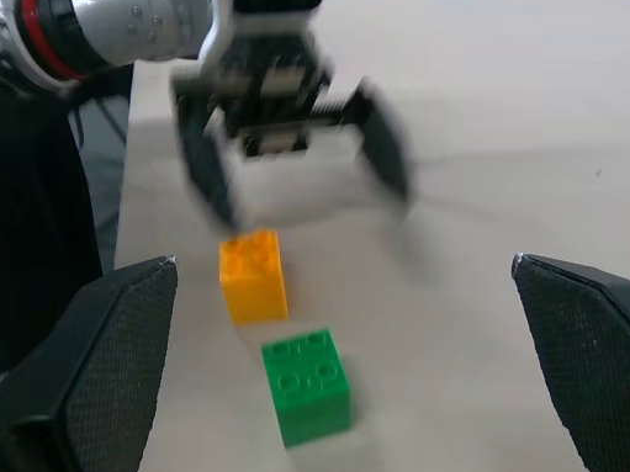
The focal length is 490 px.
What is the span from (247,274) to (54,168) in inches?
28.03

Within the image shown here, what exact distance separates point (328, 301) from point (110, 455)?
20.1 centimetres

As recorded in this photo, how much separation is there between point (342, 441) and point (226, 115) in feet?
0.56

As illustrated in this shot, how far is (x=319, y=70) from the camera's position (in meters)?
0.24

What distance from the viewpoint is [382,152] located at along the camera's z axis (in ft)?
0.89

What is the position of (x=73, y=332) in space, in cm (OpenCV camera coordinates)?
(-3.4, 1.3, 6.6)

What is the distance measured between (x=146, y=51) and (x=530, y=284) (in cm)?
27.0

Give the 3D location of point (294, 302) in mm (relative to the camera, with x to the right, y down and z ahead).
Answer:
(-12, 36, 266)

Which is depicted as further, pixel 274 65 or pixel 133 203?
pixel 133 203

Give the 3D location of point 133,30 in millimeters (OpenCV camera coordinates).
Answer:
(-106, -120, 275)

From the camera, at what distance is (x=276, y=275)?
238mm

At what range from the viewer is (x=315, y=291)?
0.886 ft

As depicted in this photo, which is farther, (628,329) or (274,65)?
(274,65)

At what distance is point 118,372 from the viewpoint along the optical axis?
0.07 metres

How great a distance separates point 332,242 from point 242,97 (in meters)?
0.10

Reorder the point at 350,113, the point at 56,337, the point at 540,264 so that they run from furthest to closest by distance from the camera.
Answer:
1. the point at 350,113
2. the point at 540,264
3. the point at 56,337

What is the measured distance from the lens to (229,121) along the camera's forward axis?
258mm

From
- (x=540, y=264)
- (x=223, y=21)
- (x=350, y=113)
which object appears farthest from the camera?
(x=350, y=113)

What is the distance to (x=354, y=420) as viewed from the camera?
0.712ft

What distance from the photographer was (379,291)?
266mm

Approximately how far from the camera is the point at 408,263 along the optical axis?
0.918ft

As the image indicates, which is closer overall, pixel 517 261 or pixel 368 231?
pixel 517 261

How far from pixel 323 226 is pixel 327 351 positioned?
0.12 m
